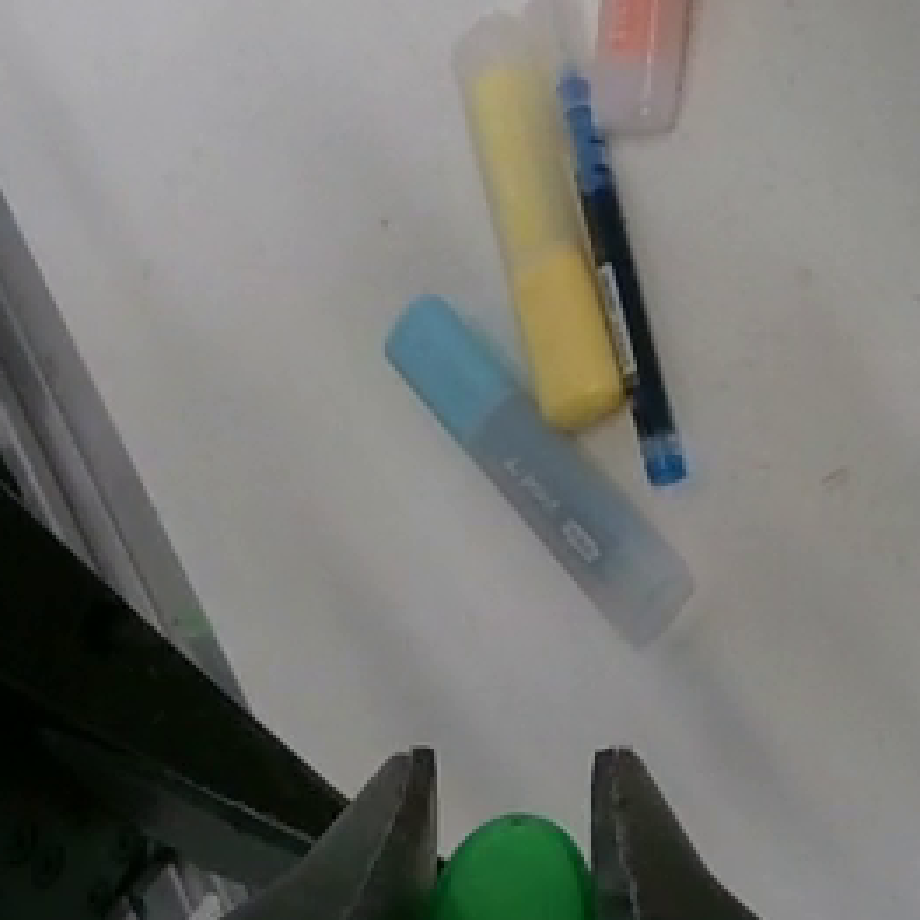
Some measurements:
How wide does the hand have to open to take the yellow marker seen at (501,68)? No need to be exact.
About 2 cm.
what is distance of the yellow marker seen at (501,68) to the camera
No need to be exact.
About 37 cm.
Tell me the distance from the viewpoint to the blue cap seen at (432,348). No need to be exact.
About 37 cm.
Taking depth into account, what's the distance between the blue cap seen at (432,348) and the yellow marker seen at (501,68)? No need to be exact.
About 8 cm.
